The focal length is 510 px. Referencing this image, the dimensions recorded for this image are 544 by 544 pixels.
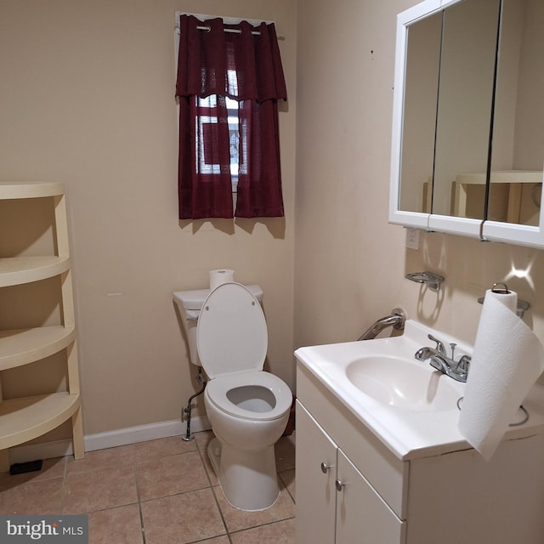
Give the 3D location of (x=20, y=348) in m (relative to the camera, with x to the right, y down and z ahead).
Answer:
(-1.10, 0.34, 2.21)

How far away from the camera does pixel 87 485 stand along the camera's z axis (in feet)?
7.75

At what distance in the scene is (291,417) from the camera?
8.90 feet

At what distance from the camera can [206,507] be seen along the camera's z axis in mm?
2209

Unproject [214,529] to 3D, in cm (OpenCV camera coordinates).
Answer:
(-24, 106, 208)

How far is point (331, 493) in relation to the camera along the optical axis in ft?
4.70

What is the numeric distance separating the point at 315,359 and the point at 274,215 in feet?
4.28

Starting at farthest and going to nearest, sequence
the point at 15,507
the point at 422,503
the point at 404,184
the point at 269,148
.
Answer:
the point at 269,148, the point at 15,507, the point at 404,184, the point at 422,503

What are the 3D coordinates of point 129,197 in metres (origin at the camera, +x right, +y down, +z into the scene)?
(-0.71, -0.37, 2.53)

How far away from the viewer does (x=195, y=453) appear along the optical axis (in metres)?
2.63

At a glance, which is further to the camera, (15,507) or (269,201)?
(269,201)

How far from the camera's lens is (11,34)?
7.35 feet

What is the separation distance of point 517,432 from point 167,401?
2023 millimetres

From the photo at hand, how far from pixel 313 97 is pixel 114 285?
1.37 m

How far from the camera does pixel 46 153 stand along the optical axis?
2.37m

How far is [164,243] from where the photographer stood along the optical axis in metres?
2.62

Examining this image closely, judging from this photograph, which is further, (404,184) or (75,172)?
(75,172)

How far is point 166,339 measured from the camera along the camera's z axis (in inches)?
107

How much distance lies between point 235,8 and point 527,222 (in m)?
1.98

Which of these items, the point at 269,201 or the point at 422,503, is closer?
the point at 422,503

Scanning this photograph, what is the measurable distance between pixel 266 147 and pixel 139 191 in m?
0.68

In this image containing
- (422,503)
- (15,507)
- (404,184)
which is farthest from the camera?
(15,507)

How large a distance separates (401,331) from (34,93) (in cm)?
193
